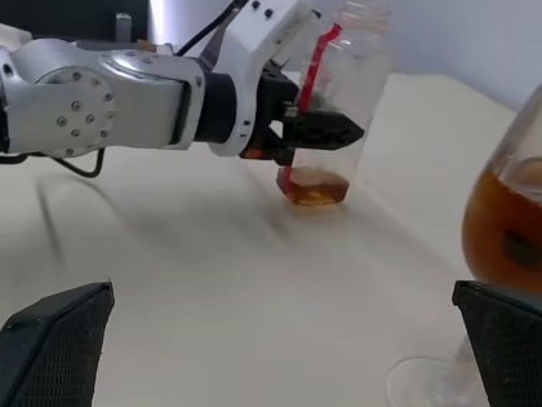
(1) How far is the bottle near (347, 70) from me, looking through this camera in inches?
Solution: 14.2 in.
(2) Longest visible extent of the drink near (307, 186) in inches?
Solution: 2.4 in.
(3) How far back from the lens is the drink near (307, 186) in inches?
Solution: 17.0 in.
